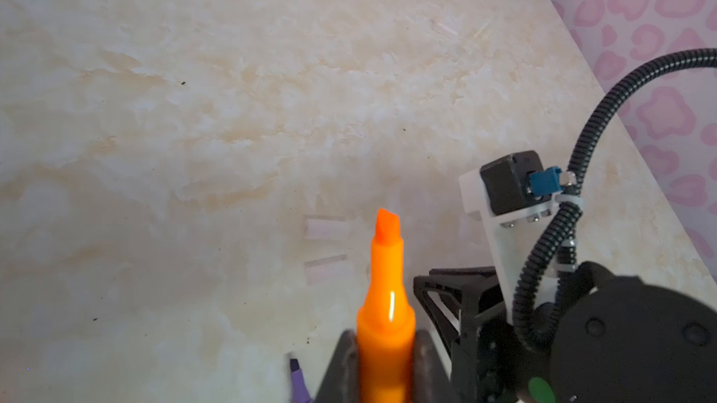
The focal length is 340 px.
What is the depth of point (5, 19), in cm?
25.6
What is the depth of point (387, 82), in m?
0.403
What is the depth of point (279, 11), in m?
0.377
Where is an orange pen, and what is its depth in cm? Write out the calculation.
Position in the image: (387, 319)
Edges: (356, 335), (414, 335)
Size in pixels = 414 - 356 = 58 px
Real size: about 1.4 cm
Distance from the camera = focal length * real size / size in pixels = 340 * 1.4 / 58 = 8.2 cm
